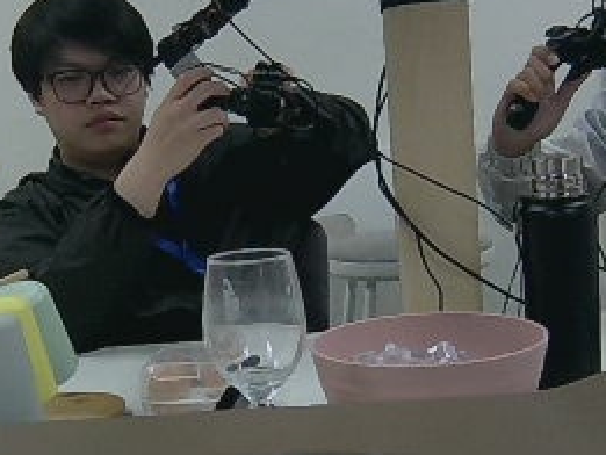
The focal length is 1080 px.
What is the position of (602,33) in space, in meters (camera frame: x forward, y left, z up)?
(1.409, -0.375, 0.241)

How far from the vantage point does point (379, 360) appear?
93.2 cm

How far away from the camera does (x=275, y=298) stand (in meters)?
0.769

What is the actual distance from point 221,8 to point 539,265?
1.809 feet

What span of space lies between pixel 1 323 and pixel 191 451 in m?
0.234

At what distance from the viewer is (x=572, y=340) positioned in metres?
1.044

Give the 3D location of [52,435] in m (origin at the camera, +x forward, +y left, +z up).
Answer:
(0.686, 0.163, -0.135)

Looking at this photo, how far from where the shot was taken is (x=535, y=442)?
23.85 inches

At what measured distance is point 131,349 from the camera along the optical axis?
54.71 inches

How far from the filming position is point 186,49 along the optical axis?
4.707 ft

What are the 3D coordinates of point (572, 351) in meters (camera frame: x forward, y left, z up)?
(1.046, -0.257, -0.120)

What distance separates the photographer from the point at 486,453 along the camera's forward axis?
1.948 ft

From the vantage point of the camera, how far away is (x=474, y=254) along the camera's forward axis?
129.0 centimetres

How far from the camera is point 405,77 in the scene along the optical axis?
127.9 centimetres
